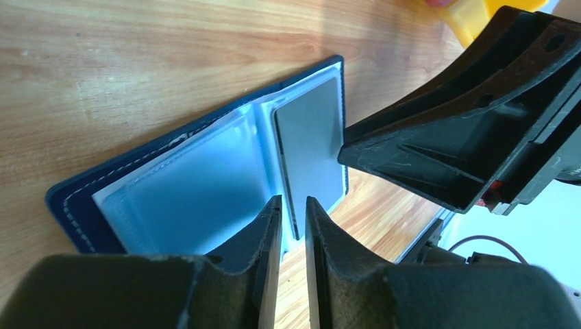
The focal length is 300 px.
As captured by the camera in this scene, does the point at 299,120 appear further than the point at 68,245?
Yes

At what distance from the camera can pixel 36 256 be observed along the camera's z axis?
91 millimetres

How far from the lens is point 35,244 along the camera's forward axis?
89 millimetres

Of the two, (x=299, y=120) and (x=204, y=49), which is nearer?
(x=204, y=49)

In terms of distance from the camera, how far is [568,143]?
13.6cm

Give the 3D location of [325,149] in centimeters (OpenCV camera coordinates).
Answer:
(1.8, -1.1, 18.2)

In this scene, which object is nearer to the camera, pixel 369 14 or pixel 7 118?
pixel 7 118

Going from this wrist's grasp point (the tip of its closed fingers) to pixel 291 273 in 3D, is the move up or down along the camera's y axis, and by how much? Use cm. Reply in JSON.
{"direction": "down", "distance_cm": 5.6}

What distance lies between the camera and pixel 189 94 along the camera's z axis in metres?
0.113

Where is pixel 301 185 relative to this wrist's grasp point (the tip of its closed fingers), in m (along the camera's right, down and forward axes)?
(0.005, -0.007, 0.022)

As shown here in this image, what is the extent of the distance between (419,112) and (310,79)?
0.227ft

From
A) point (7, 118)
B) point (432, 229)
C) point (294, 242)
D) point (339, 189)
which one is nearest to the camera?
point (7, 118)

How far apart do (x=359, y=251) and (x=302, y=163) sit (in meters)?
0.091

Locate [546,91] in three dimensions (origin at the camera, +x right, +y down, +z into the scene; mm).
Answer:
(111, -34, 130)

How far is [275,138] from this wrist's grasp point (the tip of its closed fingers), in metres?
0.033

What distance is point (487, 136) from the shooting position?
6.11 inches

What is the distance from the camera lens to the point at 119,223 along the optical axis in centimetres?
10.0

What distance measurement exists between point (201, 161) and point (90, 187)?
3.9 centimetres

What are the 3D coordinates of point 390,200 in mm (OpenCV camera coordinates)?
(103, 36, 322)

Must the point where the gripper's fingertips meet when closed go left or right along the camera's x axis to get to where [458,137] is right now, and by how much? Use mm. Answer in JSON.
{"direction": "right", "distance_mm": 89}

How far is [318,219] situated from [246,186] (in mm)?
46

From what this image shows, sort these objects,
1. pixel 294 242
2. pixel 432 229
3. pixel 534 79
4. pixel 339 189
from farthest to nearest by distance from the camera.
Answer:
pixel 432 229 → pixel 339 189 → pixel 294 242 → pixel 534 79

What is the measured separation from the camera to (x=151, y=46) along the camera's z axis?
0.324 feet

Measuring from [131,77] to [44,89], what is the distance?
0.077ft

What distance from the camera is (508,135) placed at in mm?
146

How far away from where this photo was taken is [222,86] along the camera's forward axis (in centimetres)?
12.3
